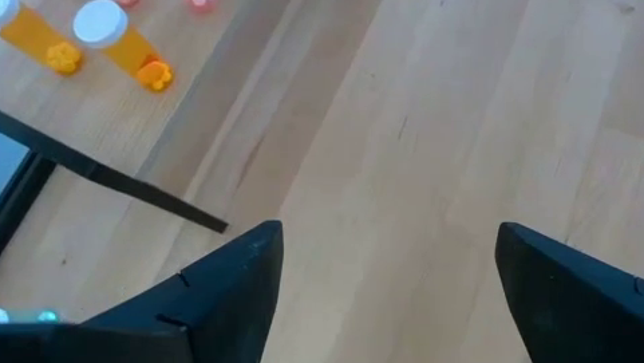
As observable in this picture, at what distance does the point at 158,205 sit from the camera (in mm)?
304

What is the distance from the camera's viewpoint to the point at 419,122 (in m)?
0.405

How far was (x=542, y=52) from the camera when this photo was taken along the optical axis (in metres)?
0.402

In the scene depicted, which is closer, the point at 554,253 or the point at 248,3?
the point at 554,253

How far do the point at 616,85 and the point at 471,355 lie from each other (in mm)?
278

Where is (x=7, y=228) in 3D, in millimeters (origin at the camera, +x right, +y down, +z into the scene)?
(-302, 45, 433)

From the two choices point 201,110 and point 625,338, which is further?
point 201,110

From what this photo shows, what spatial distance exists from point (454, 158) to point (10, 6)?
0.337 m

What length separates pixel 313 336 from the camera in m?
0.370

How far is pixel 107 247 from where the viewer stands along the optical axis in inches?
16.80

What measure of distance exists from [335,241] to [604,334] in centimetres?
32.7

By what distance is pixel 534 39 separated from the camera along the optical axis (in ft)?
1.338

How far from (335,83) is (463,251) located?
0.663 feet

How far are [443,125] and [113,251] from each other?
335 millimetres

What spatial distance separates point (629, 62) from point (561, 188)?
5.66 inches

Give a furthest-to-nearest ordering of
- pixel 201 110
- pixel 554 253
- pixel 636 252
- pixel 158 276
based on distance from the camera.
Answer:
pixel 201 110, pixel 158 276, pixel 636 252, pixel 554 253

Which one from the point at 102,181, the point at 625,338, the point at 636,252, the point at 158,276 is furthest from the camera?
the point at 158,276

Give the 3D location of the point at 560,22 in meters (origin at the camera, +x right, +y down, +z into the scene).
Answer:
(0.235, -0.157, 0.409)

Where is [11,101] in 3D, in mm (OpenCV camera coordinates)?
(-211, -55, 305)

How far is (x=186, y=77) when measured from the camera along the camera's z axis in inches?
11.34

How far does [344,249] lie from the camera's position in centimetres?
38.5

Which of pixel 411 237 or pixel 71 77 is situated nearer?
pixel 71 77

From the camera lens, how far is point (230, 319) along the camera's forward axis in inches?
3.07
